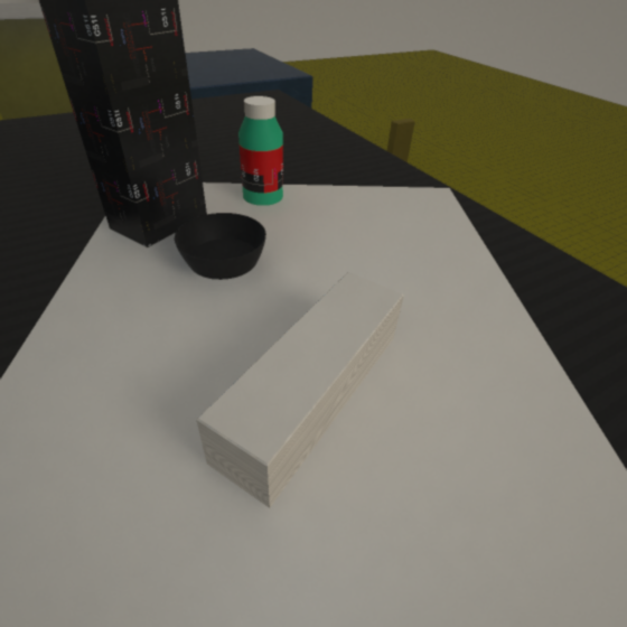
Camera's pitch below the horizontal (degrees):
42
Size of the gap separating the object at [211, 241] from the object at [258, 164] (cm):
6.8
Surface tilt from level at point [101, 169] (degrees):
90
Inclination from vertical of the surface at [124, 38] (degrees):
0
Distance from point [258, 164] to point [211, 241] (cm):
9.9
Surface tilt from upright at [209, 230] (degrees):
20
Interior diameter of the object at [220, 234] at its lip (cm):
7.7
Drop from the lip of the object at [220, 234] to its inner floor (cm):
2.3
